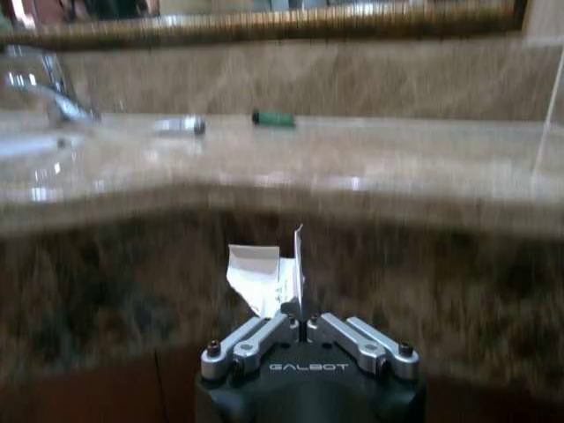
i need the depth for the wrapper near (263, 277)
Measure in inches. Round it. 10 in
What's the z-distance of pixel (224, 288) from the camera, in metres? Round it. 0.37 m
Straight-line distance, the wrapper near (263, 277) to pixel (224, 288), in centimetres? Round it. 14 cm
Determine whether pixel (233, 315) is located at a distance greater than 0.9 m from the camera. Nope
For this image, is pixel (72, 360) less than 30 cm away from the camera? Nope
